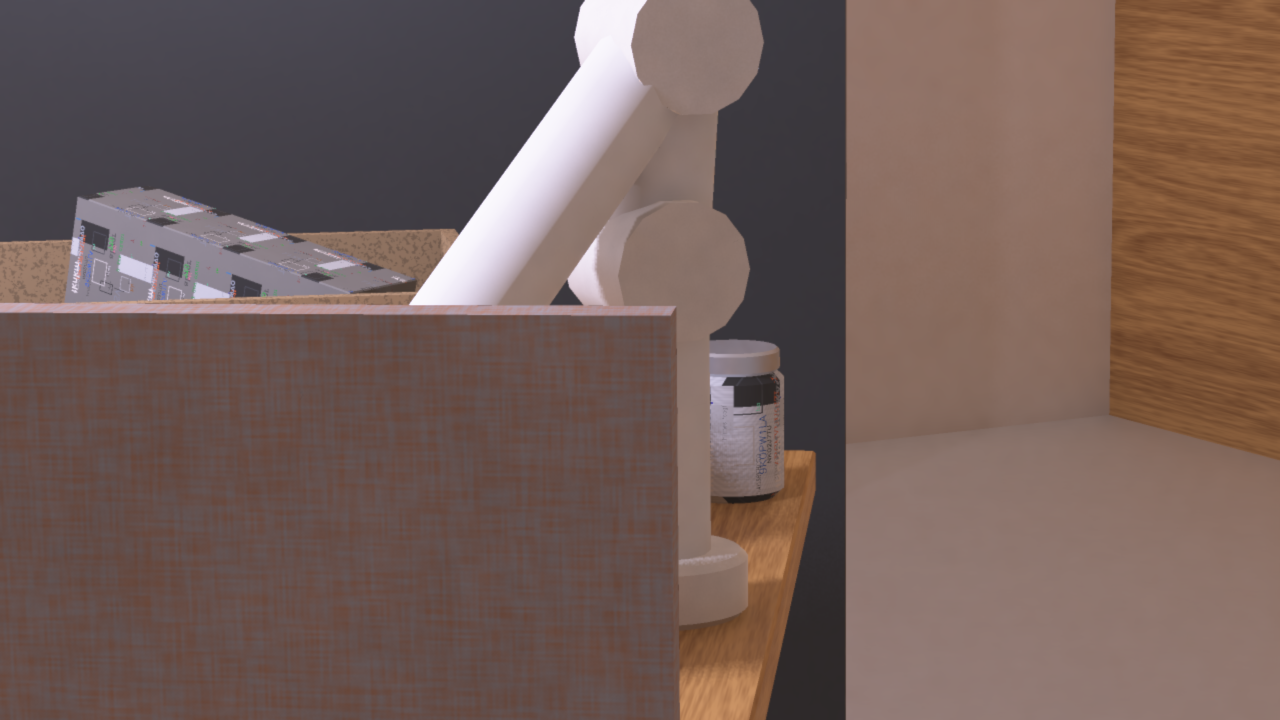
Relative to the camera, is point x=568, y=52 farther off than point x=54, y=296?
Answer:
Yes.
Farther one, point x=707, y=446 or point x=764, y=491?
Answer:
For point x=707, y=446 versus point x=764, y=491, the deeper object is point x=764, y=491.
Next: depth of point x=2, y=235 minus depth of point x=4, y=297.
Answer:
Along the optical axis, point x=2, y=235 is offset behind point x=4, y=297 by 1.7 feet.
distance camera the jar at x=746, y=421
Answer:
The depth at the jar at x=746, y=421 is 6.5 feet.
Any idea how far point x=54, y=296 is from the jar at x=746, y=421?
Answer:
The segment joining point x=54, y=296 and the jar at x=746, y=421 has a length of 1.5 feet.
